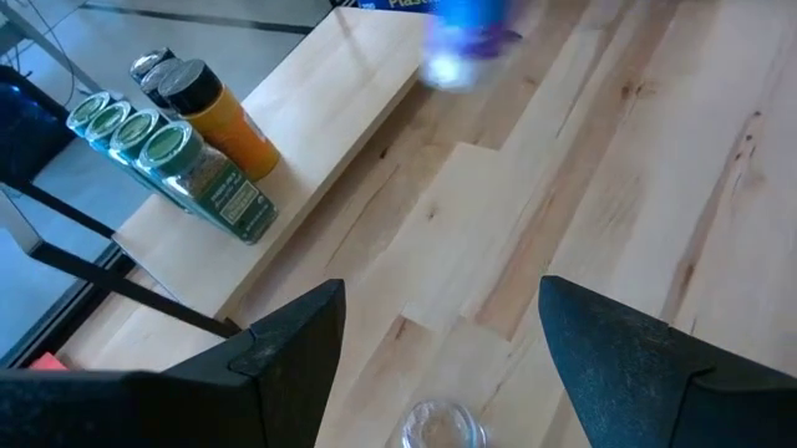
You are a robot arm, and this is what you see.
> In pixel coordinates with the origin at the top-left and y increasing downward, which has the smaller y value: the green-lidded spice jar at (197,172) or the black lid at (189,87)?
the black lid
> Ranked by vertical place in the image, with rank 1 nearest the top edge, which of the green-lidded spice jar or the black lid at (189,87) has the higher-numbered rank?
the green-lidded spice jar
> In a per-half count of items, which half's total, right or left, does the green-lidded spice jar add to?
left
